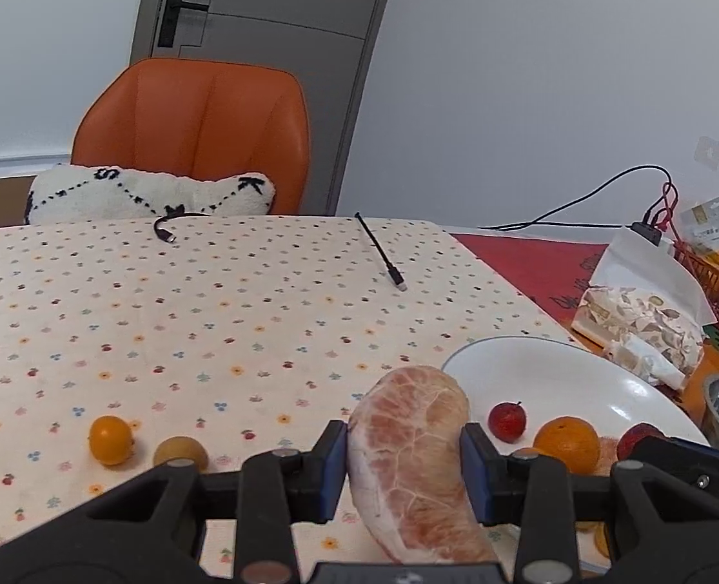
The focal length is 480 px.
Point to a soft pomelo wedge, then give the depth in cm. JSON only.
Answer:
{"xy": [413, 470], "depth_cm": 12.9}

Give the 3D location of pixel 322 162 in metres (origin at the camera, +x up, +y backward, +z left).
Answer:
(0.514, -1.858, 0.151)

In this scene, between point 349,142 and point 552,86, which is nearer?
point 552,86

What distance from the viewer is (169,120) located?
0.846 m

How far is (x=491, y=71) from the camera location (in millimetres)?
1166

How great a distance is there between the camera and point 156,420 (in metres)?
0.248

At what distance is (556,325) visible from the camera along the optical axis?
1.456ft

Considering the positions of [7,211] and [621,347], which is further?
[7,211]

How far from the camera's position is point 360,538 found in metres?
0.208

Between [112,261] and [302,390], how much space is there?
23.0cm

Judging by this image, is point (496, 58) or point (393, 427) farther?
point (496, 58)

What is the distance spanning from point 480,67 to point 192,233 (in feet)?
3.423

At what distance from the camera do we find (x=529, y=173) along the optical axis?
108.5 centimetres

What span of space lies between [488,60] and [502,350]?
1.112m

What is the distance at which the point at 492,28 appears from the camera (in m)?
1.148

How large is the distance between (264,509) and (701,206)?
2.795 feet

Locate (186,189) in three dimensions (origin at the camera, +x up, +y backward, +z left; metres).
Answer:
(0.183, -0.800, 0.308)

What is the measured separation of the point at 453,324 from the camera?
0.414 m
